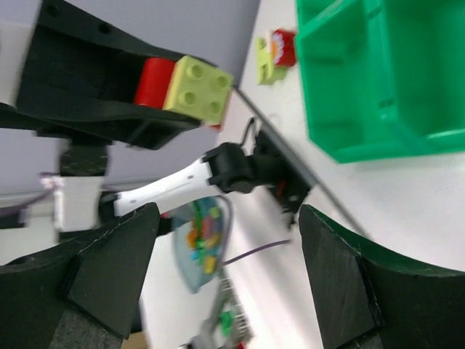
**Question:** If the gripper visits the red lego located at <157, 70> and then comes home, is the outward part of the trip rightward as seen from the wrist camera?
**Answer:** No

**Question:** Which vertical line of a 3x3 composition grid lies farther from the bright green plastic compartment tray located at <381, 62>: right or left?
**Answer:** Left

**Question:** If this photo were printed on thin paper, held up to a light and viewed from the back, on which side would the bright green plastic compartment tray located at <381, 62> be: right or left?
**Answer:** Left

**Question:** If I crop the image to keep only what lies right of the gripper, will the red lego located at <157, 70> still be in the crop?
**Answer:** No

